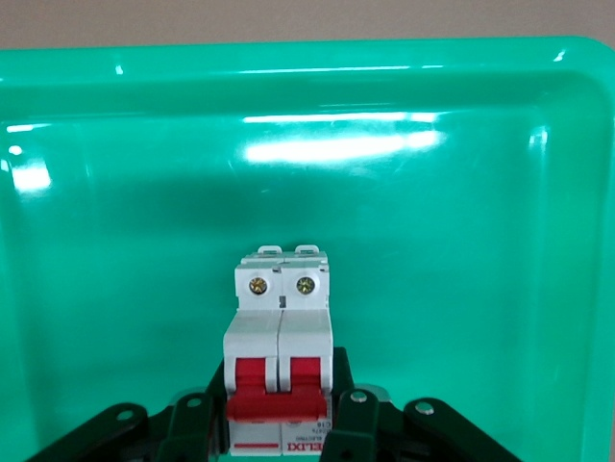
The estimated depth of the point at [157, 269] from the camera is 7.7 in.
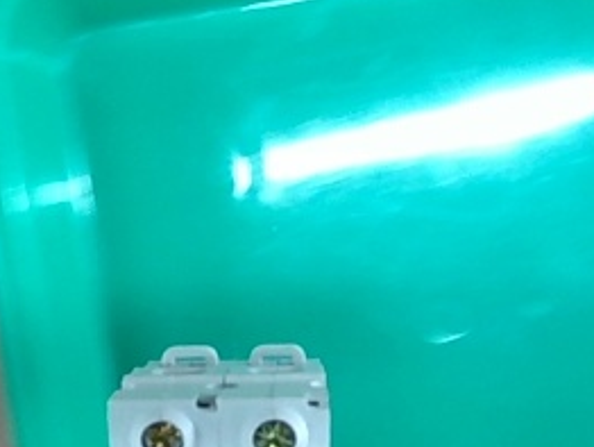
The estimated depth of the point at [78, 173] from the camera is 11.2 in.
